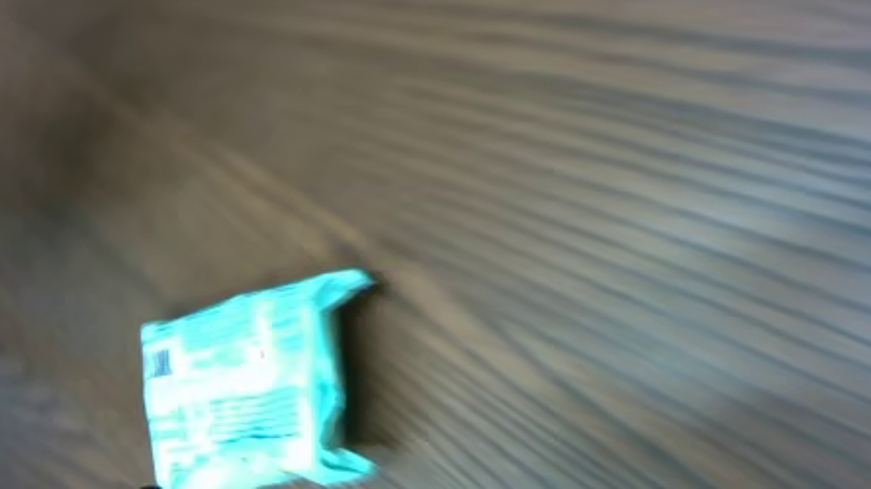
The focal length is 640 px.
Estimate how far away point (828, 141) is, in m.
0.172
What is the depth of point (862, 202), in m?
0.167
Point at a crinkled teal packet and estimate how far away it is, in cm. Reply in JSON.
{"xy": [239, 360], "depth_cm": 23.7}
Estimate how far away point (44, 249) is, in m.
0.349
